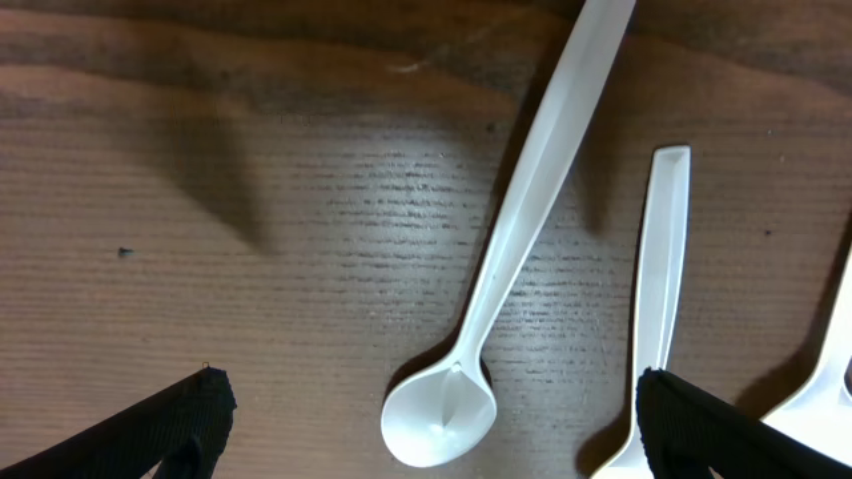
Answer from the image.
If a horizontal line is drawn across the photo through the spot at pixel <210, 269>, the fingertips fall below it.
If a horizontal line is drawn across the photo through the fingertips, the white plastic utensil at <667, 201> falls above it.
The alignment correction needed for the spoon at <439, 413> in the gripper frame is 0.5 centimeters to the right and 4.5 centimeters down.
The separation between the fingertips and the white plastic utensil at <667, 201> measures 7.4 centimeters.
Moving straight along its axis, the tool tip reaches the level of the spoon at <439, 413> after 3.5 centimeters.
